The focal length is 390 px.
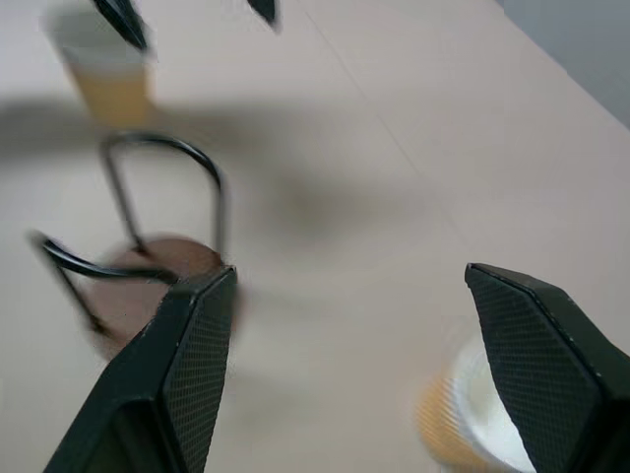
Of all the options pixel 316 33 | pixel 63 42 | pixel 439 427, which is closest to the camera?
pixel 439 427

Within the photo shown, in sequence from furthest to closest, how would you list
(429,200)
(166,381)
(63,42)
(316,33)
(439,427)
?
(316,33) → (429,200) → (63,42) → (439,427) → (166,381)

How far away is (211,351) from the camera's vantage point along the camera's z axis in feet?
0.263

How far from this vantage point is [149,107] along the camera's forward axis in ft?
1.215

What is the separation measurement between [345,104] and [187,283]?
41.0 centimetres

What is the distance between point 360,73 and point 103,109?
1.010ft

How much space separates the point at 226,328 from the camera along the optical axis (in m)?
0.094

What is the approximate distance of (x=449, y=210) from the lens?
1.291ft

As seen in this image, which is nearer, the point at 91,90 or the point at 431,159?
the point at 91,90

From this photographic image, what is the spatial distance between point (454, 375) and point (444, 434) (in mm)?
40

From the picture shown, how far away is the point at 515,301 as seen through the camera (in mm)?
80

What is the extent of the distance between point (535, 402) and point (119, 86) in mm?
356

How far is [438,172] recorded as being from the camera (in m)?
0.420

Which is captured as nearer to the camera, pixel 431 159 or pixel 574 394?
pixel 574 394

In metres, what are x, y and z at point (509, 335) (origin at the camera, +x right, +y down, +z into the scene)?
(0.042, 0.021, 0.083)

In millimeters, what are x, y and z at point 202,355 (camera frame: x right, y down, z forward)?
(-21, 22, 74)

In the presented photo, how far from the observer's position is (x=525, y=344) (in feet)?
0.250

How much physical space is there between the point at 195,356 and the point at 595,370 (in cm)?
6.6

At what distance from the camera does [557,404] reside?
0.220 ft

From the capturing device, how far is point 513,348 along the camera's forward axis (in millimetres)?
81

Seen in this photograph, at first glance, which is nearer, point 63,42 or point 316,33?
point 63,42

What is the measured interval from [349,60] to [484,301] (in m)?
0.482

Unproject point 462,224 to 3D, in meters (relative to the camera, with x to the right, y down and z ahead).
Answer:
(0.150, -0.015, 0.386)
